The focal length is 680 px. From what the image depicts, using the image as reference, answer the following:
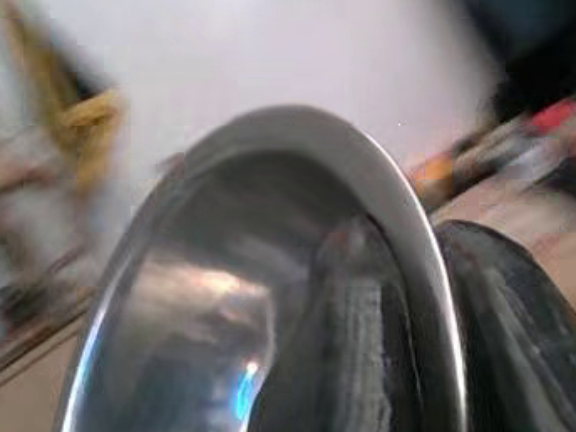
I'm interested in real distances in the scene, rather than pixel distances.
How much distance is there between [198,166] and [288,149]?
36 millimetres

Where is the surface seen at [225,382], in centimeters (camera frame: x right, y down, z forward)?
(-1.5, 4.1, 16.9)

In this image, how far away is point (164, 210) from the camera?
0.543ft

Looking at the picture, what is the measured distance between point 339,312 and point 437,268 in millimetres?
15

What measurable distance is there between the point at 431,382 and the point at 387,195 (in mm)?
30

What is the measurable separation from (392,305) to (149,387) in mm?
112

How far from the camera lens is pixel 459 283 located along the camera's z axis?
0.078 meters

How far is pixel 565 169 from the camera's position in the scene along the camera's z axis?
0.854 m

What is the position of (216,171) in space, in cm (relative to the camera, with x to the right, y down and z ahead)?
(-1.6, -1.0, 15.2)

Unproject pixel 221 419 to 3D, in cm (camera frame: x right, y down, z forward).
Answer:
(-1.6, 5.0, 16.8)

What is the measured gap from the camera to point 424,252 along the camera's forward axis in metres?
0.080

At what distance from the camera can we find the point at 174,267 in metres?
0.169

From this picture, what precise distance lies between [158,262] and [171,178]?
2.2 centimetres

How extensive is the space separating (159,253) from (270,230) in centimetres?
3.2

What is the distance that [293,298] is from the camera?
161 mm

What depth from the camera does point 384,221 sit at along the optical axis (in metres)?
0.090

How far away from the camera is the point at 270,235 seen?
15.6 cm

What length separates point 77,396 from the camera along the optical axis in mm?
169
